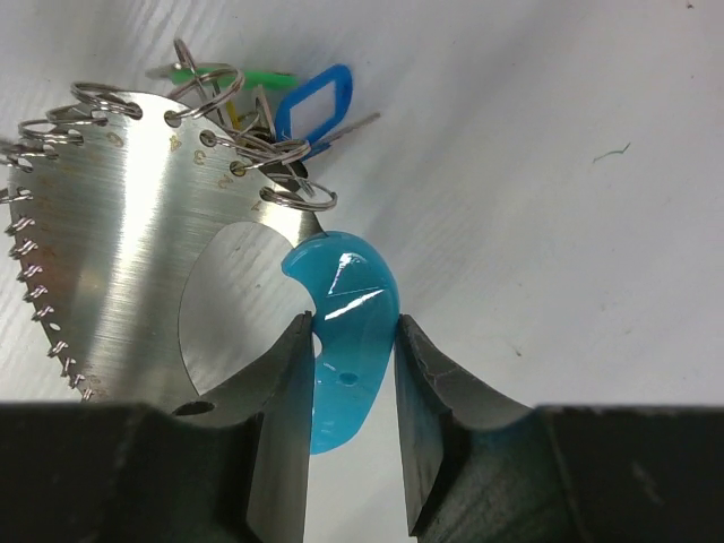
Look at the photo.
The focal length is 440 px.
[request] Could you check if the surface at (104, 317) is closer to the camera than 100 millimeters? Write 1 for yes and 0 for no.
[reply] 0
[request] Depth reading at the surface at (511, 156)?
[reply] ~191 millimeters
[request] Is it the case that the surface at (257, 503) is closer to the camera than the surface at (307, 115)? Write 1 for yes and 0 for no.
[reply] 1
